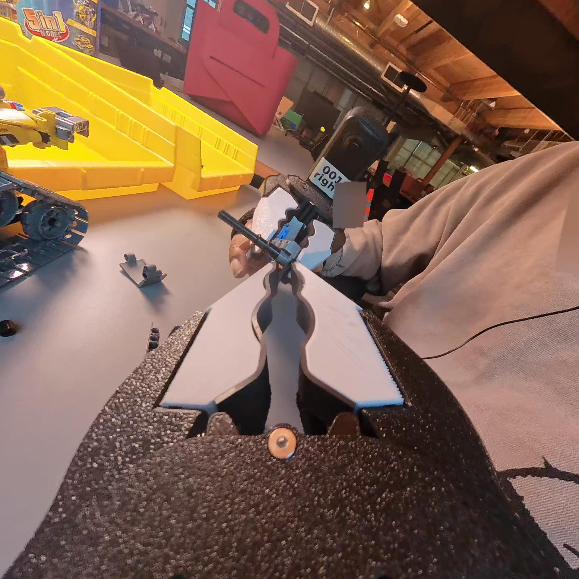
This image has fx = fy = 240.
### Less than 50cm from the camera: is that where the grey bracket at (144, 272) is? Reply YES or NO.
YES

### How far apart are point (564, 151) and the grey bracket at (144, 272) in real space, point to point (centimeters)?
Roughly 42.7cm in a straight line.

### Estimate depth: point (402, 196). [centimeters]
About 405.6cm.

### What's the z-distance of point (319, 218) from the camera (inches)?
9.5in.

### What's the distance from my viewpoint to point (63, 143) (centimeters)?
The camera is 19.9cm from point (63, 143).

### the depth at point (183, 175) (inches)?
I'd estimate 15.3in.

